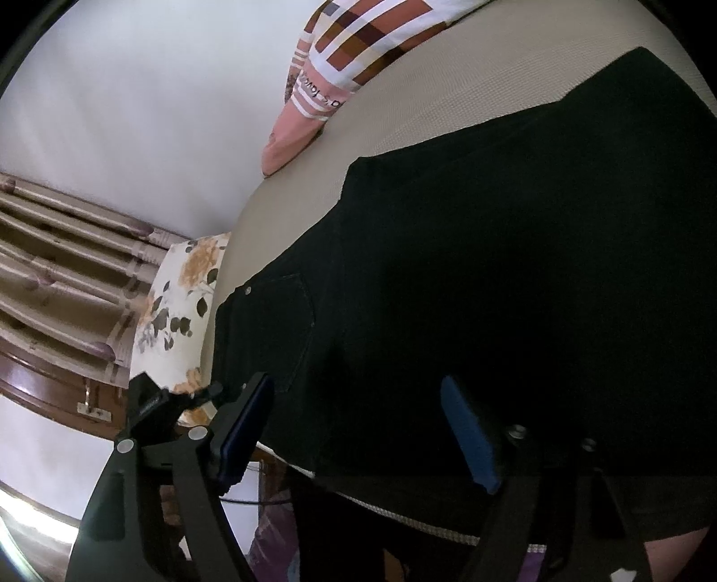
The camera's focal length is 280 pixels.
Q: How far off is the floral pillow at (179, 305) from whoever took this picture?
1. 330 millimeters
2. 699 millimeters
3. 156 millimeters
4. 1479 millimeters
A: 2
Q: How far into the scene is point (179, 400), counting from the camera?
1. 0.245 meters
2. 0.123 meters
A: 1
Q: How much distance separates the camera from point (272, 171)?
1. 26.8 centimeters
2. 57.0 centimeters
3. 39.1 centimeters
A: 2
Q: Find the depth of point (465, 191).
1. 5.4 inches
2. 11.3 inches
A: 1
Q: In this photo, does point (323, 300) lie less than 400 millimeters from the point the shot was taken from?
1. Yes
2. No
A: 1
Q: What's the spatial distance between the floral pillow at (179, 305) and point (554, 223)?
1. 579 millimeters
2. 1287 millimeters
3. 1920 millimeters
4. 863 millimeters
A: 4
